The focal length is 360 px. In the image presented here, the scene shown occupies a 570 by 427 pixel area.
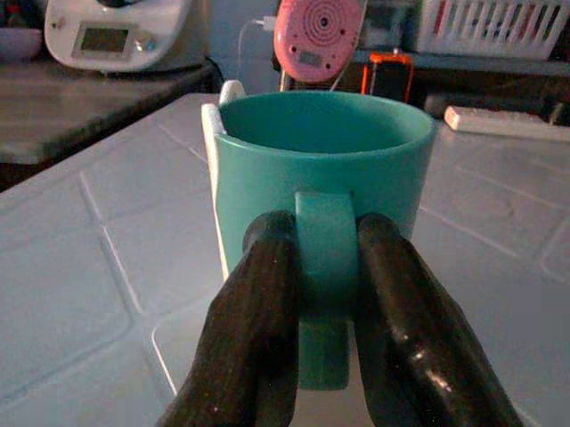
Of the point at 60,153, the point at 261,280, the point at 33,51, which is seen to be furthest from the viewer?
the point at 33,51

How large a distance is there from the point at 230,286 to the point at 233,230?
0.057 metres

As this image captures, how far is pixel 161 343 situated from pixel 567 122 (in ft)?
1.744

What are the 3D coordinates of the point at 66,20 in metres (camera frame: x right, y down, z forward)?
(-0.430, -0.372, 0.722)

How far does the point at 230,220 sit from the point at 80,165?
269 mm

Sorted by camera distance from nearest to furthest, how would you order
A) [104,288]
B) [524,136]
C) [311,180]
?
[311,180] → [104,288] → [524,136]

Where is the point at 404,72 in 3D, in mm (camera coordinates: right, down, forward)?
(172, -191, 510)

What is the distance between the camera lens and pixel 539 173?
35.9 centimetres

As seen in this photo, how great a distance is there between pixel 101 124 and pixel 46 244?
0.954ft

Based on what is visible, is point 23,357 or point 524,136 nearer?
point 23,357

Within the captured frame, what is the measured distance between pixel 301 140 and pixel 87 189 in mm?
194

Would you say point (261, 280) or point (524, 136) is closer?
point (261, 280)

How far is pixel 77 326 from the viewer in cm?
16.1

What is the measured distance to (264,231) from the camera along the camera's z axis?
0.264 feet

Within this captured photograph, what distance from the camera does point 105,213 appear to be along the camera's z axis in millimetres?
251

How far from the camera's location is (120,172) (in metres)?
0.319

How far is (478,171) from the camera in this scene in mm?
357

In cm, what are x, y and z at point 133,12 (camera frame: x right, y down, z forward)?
(-29.1, -38.0, 70.5)

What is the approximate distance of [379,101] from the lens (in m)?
0.157

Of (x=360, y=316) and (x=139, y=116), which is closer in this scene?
(x=360, y=316)

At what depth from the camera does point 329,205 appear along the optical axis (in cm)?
8.8

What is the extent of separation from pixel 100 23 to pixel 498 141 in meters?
0.732

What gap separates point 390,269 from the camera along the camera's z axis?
0.222 ft
